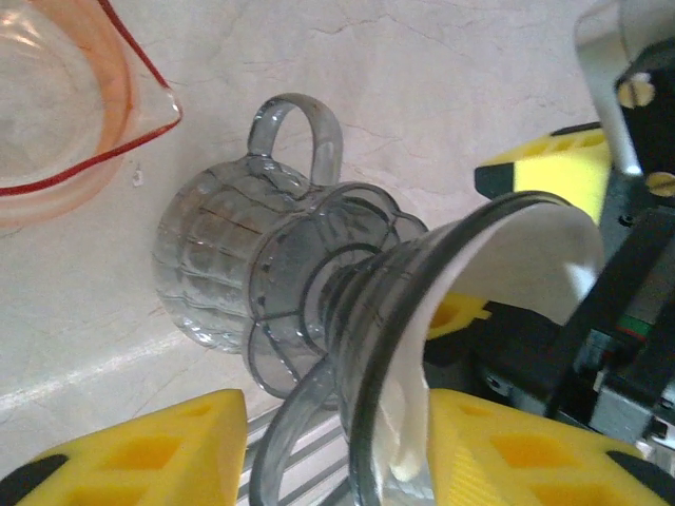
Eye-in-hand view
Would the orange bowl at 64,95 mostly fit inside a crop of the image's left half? yes
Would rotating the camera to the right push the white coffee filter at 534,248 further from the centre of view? no
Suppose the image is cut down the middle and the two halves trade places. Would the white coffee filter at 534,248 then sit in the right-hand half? no
